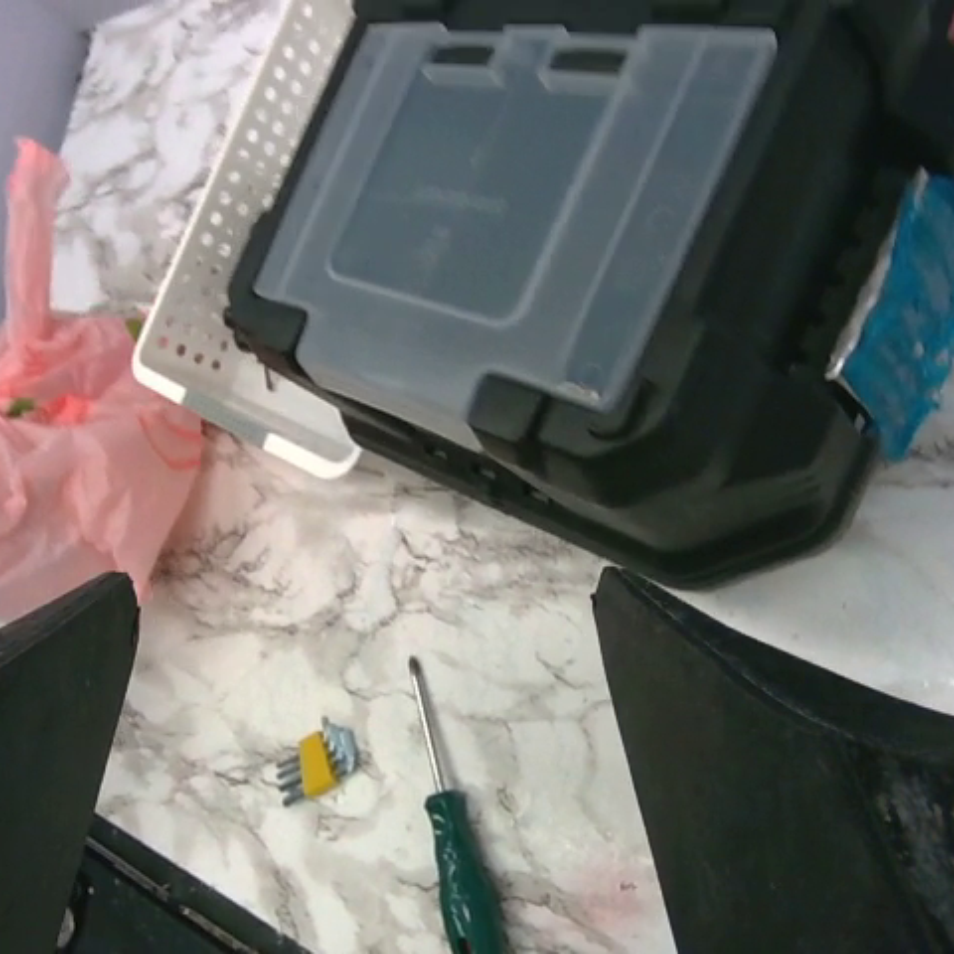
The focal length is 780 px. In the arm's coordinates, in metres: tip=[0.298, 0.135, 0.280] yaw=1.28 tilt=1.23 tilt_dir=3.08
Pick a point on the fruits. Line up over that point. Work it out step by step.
Fruits: at (30, 408)
Spot straight below the gripper: (700, 657)
Gap right in the picture ~ -0.387 m
Gap up in the picture ~ 0.176 m
Picture right, in the arm's axes = (cos(yaw), sin(yaw)) = (cos(1.28), sin(1.28)) = (0.287, 0.958)
Picture up, in the arm's axes = (-sin(yaw), cos(yaw)) = (-0.958, 0.287)
Move = gap right * picture right + gap up * picture up = -0.387 * (0.287, 0.958) + 0.176 * (-0.958, 0.287) = (-0.280, -0.320) m
Goal = tip + move = (0.298, 0.135) + (-0.280, -0.320) = (0.018, -0.185) m
Distance to move = sqrt((-0.280)**2 + (-0.320)**2) = 0.425 m
Already lined up (within 0.02 m)? 0.425 >= 0.02, so no
